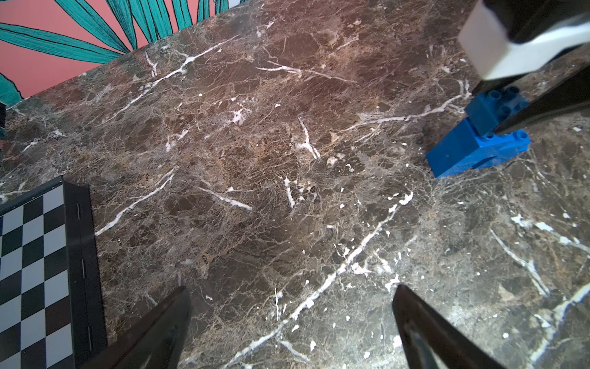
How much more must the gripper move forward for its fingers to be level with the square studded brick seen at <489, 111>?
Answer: Close to 11.6 centimeters.
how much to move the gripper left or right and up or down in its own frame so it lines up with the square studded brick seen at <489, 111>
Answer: To line the gripper up with the square studded brick seen at <489, 111> in its own frame, it should move 16.7 centimeters to the right and 5.7 centimeters up.
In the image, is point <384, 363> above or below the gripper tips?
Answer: Point <384, 363> appears below the gripper tips in the image.
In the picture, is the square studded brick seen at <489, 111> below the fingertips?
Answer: No.
